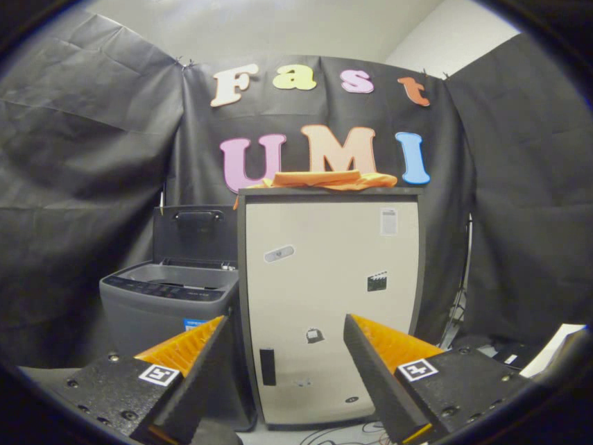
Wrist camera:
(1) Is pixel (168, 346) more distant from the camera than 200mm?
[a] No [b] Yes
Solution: a
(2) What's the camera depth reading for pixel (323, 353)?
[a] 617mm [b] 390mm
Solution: b
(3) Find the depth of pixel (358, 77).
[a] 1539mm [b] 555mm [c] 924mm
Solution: c
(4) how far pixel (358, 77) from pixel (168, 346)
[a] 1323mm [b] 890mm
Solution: a
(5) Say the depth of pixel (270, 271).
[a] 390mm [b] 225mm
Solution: a
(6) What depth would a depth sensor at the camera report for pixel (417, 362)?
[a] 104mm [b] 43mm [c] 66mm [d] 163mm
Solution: c
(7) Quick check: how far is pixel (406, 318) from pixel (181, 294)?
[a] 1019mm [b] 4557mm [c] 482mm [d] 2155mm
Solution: c
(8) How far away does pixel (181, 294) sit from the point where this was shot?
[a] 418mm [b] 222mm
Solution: a
